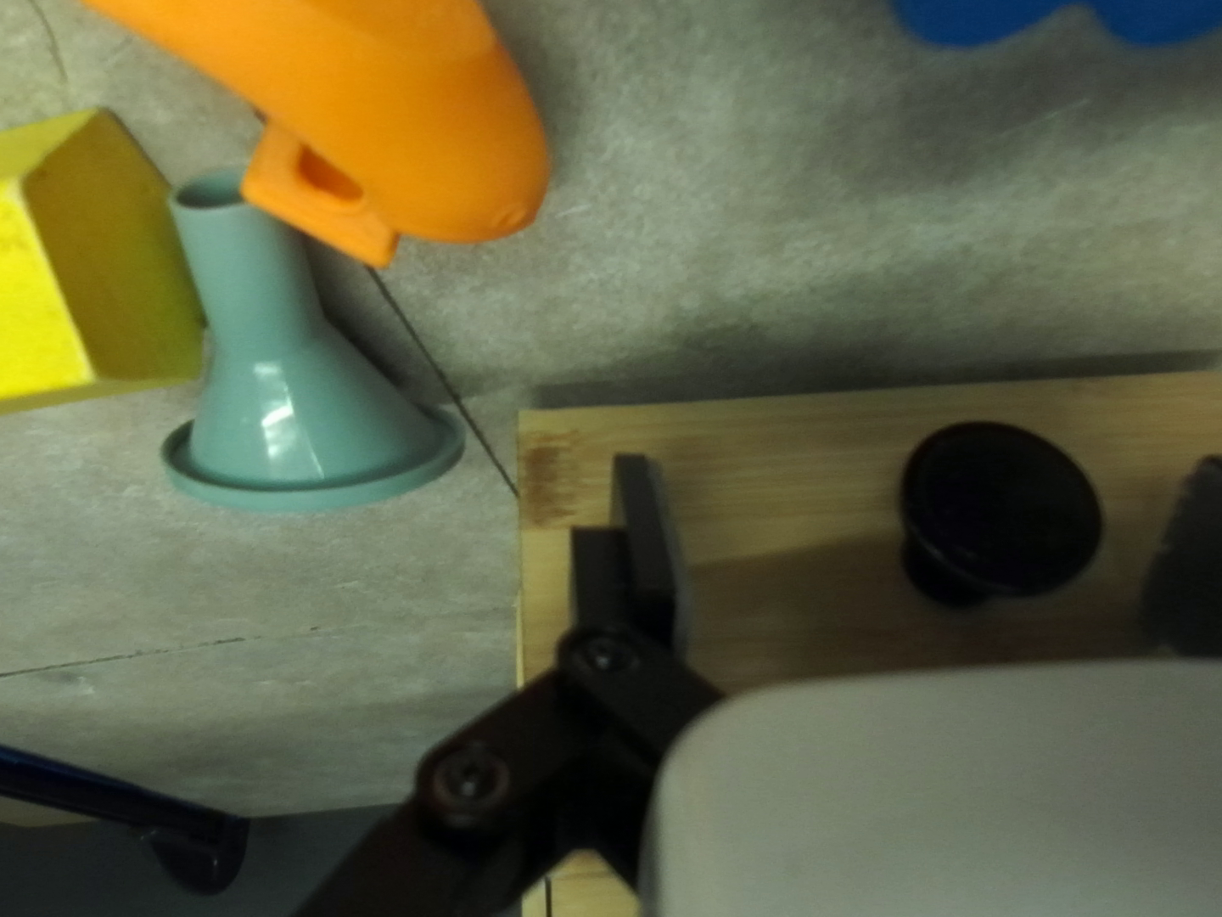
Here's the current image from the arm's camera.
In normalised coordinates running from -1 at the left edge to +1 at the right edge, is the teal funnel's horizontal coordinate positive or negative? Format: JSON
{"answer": "negative"}
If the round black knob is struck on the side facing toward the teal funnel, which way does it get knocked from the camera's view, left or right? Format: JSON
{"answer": "right"}
